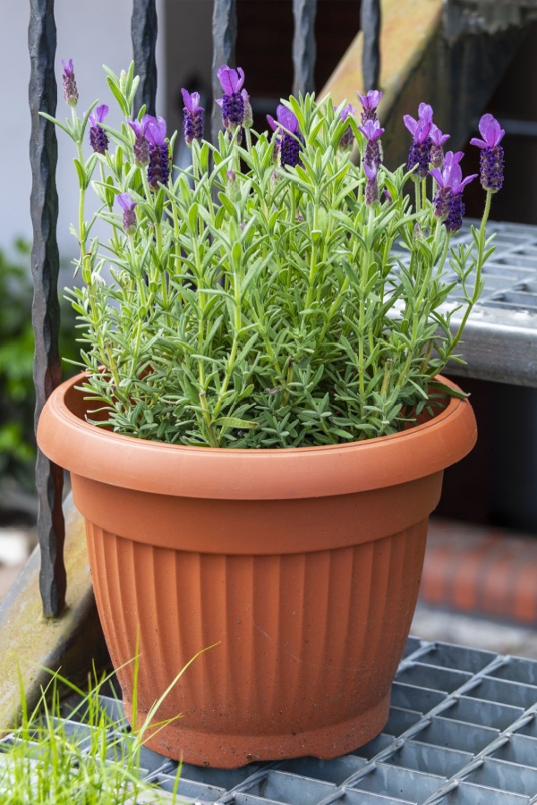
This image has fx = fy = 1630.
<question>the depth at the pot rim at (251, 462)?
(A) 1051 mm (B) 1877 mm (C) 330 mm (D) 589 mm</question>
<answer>A</answer>
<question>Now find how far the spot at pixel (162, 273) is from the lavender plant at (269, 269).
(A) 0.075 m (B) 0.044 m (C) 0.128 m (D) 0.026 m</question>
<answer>A</answer>
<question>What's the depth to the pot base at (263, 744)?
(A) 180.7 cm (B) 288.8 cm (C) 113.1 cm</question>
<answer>C</answer>
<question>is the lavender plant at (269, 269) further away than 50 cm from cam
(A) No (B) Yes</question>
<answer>B</answer>
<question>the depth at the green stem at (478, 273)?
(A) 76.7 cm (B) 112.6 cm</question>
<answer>B</answer>
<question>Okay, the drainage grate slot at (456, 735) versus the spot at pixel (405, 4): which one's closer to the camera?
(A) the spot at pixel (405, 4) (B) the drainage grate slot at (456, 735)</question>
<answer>B</answer>
